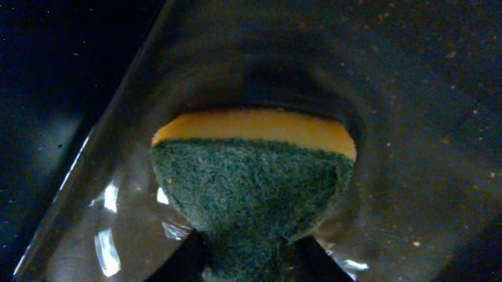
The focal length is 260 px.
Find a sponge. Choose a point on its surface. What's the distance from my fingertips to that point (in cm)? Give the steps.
Where the fingertips would meet: pixel (249, 231), depth ~ 9.5 cm
Sponge: pixel (253, 164), depth ~ 6.8 cm
Forward = object depth - fingertip depth = 6.8 - 9.5 = -2.7 cm
Right of the fingertips ~ 0.1 cm
Down from the fingertips ~ -2.8 cm
Straight-line distance = sqrt(forward**2 + right**2 + down**2) = sqrt((-2.7)**2 + 0.1**2 + (-2.8)**2) = 3.9 cm
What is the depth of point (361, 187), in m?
0.094
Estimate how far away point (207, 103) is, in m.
0.090
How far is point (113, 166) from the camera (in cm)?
9.7
